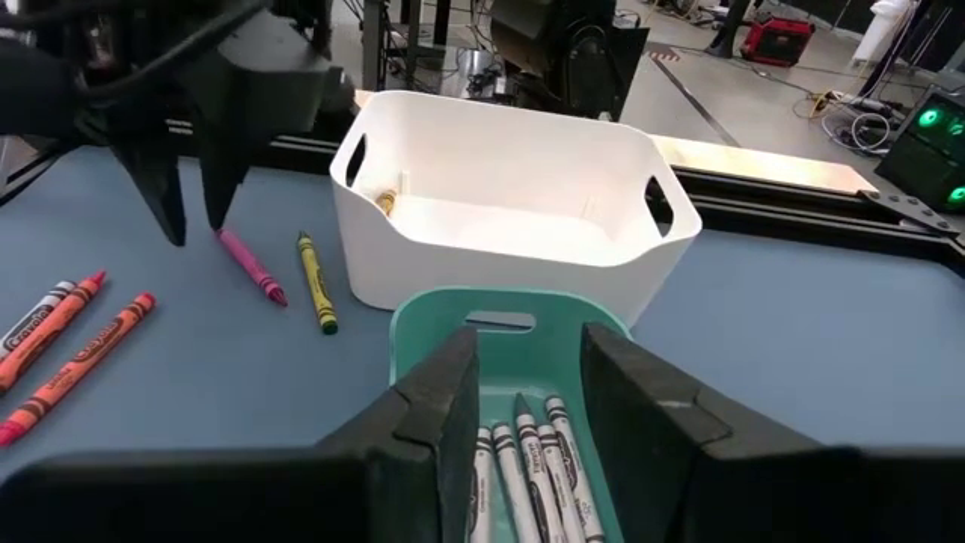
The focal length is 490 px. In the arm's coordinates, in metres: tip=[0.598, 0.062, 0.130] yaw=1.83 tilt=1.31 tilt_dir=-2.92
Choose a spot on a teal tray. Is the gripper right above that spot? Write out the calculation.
Teal tray: at (498, 320)
Going straight down, the gripper lands: below the picture
Gap right in the picture ≈ 0.009 m
Gap up in the picture ≈ 0.098 m
Picture right, in the arm's axes = (cos(yaw), sin(yaw)) = (cos(1.83), sin(1.83)) = (-0.256, 0.967)
Picture up, in the arm's axes = (-sin(yaw), cos(yaw)) = (-0.967, -0.256)
Move = gap right × picture right + gap up × picture up = 0.009 × (-0.256, 0.967) + 0.098 × (-0.967, -0.256) = (-0.097, -0.016) m
New position = tip + move = (0.598, 0.062) + (-0.097, -0.016) = (0.501, 0.046) m
Length of the move = √((-0.097)² + (-0.016)²) = 0.098 m
Lined up (within 0.02 m)? 0.098 ≥ 0.02, so no
